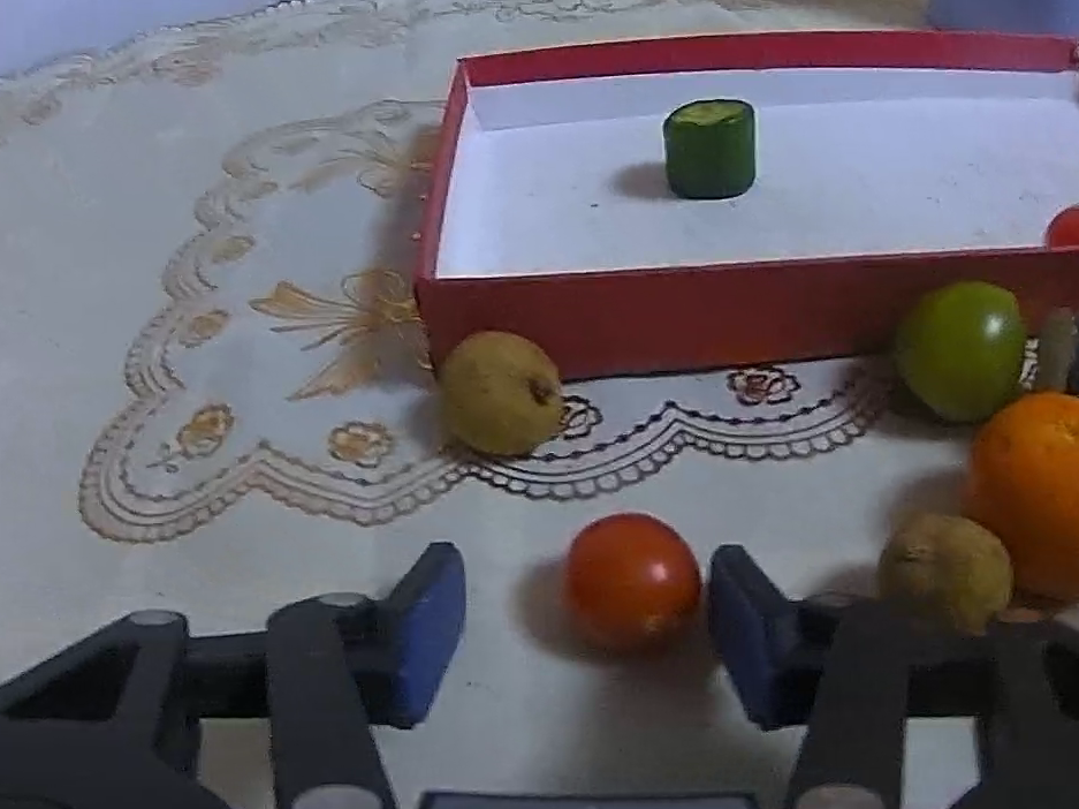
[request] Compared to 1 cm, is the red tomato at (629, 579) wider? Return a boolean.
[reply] true
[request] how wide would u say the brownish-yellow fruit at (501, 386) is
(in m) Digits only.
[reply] 0.029
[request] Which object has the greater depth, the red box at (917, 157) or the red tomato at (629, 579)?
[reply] red box
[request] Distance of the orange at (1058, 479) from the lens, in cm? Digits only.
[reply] 14.9
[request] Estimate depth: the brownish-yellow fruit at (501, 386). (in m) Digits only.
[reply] 0.197
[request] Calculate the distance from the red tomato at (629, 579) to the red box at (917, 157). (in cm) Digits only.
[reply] 24.8
